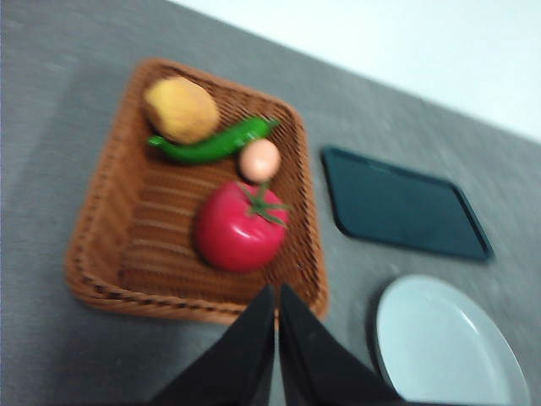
[INFO] the brown wicker basket @ 109,246-the point at 9,96 closer to camera: the brown wicker basket @ 109,246
[INFO] depth at the point at 398,170: 60.7 centimetres
[INFO] the point at 292,230/the point at 331,57 farther from lens: the point at 331,57
[INFO] distance from the point at 292,230 to the brown wicker basket @ 109,246: 16.3 centimetres
[INFO] Euclidean distance the point at 398,170 to the point at 368,117: 13.3 centimetres
[INFO] the point at 521,246 camera distance: 63.1 centimetres
[INFO] the point at 314,121 camera distance: 60.1 centimetres
[INFO] the point at 368,117 depth (from camera): 68.8 centimetres
